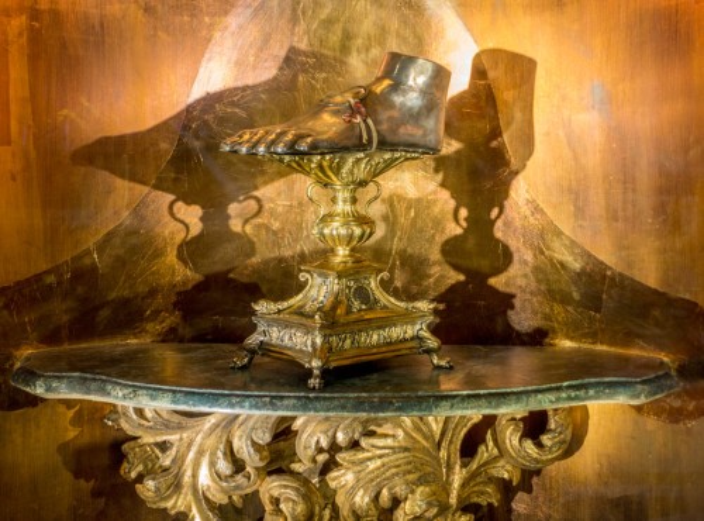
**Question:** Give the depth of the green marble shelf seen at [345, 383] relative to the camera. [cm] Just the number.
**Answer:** 186.7

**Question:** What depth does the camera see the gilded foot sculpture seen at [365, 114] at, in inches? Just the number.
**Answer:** 74.7

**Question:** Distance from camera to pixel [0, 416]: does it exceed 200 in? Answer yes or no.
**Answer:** no

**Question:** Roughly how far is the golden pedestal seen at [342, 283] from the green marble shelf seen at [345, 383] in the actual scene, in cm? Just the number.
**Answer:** 13.3

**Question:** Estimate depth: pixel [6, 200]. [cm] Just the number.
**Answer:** 209.8

